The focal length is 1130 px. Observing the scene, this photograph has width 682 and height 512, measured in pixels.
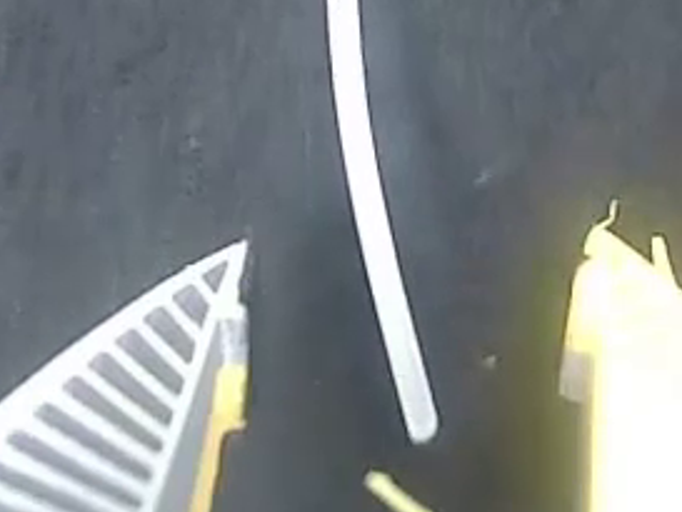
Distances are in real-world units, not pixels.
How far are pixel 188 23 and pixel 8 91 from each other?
2.2cm

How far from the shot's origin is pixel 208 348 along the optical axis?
0.113 metres

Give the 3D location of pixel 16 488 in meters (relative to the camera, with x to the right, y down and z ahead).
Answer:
(-0.026, 0.018, 0.095)

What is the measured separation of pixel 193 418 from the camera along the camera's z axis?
10.7cm

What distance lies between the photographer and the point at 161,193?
132 millimetres

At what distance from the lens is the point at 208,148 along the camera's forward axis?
0.428ft

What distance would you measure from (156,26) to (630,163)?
56mm

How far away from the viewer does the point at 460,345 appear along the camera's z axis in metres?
0.134

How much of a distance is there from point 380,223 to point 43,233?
3.9cm

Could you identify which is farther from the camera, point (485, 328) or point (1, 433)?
point (485, 328)

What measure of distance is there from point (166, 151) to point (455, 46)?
3.5cm

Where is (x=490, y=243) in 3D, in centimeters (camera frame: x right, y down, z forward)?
(1.7, -0.1, 13.1)

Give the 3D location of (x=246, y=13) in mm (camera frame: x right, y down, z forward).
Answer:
(-11, -27, 127)

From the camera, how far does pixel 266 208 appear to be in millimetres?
132

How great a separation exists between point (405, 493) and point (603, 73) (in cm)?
5.5

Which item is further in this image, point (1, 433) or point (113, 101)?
point (113, 101)

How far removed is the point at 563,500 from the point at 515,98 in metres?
0.048

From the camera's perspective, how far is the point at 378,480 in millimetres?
139

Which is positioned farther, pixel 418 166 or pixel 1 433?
pixel 418 166

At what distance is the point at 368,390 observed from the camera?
0.136 metres

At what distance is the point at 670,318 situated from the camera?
11.3 centimetres
